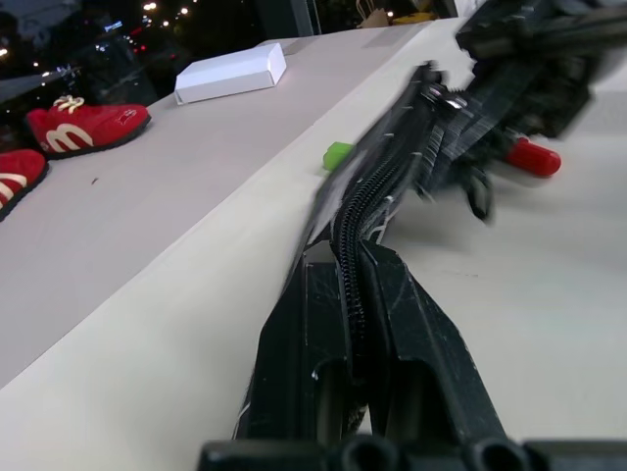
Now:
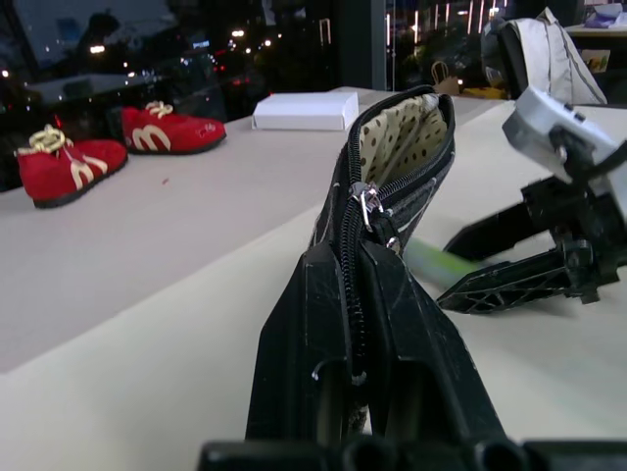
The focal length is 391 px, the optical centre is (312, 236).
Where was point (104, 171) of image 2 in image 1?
[24, 184]
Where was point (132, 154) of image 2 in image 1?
[53, 159]
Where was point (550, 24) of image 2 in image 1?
out of view
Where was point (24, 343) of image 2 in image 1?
out of view
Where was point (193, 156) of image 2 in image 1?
[120, 147]
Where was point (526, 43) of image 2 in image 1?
out of view
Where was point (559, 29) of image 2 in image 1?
out of view
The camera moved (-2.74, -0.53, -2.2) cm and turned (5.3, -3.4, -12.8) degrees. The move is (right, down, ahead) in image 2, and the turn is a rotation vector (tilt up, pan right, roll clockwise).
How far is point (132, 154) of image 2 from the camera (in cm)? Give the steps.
Match in image 1: (53, 159)
Lens distortion: small
Without the rotation = (53, 159) rotated by (-5.3, 3.4, 12.8) degrees = (108, 148)
Shift in x = 108 − 132 = -24 px
Pixels from centre = 108 − 312 = -204 px
Depth = (focal length × move right − pixels from centre × move ahead) ÷ shift = (391 × (-2.74) − (-204) × (-2.2)) ÷ (-24) = (-1071.34 − 448.8) ÷ (-24) = -1520.14 ÷ (-24) = 63.3 cm
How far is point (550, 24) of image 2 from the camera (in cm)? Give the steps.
Match in image 1: out of view, so can't triangulate
Estimated depth ≈ 97.3 cm
